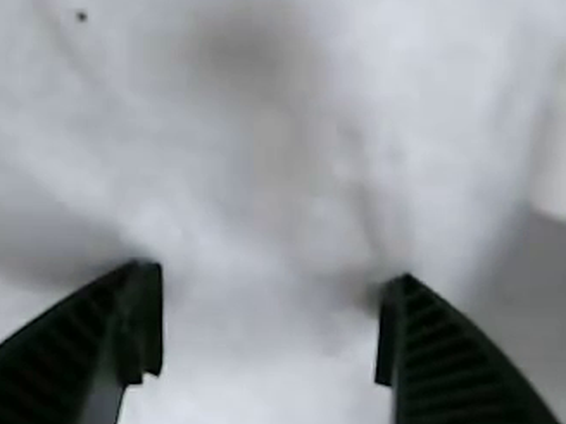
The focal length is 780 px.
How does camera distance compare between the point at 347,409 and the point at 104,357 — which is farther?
the point at 347,409

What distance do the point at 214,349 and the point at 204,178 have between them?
38 mm

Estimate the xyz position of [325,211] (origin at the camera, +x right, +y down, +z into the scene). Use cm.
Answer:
(0.6, 0.0, 12.0)

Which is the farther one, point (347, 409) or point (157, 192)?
point (347, 409)

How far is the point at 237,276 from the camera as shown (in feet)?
0.419

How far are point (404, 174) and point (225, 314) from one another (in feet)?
0.130

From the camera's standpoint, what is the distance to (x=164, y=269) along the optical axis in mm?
125

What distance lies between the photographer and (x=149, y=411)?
14.8 cm

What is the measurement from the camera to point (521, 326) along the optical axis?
0.140 m

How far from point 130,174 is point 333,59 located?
0.034 metres

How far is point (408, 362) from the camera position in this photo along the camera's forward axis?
107 mm

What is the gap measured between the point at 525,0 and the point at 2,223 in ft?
0.262

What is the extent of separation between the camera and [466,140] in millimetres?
113

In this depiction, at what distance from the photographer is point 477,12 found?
0.100 m

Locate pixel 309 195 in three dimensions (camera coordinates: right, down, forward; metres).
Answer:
(0.004, -0.002, 0.118)

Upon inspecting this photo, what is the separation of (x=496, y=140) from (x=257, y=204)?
0.035 m

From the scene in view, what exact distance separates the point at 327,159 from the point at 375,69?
0.016 m

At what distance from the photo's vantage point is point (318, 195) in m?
0.118

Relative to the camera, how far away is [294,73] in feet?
0.341

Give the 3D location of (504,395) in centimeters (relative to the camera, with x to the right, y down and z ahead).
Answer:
(2.7, 2.3, 10.2)

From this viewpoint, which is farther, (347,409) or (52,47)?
(347,409)
